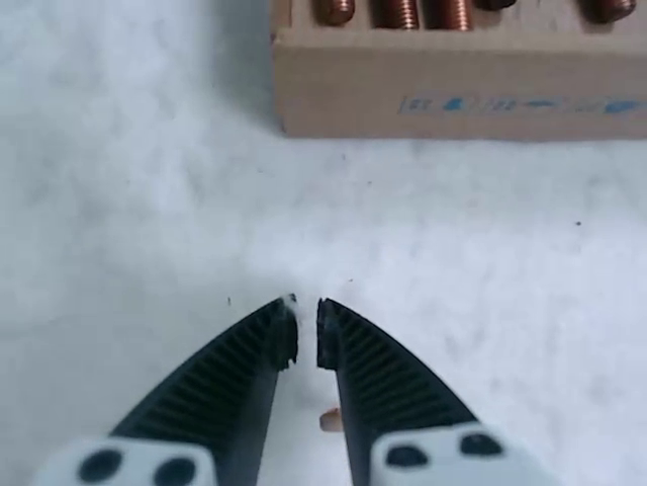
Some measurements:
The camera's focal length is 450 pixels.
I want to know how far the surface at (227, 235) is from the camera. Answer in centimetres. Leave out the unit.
13.8
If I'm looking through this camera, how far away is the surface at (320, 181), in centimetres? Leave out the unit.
14.1
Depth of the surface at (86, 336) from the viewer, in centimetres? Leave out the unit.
13.5
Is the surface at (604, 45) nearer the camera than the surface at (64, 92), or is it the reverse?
surface at (604, 45)
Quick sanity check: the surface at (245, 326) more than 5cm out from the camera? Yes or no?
yes
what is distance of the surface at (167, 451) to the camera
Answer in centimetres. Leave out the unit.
7.5
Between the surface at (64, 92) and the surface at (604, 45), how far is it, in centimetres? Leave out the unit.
15.0
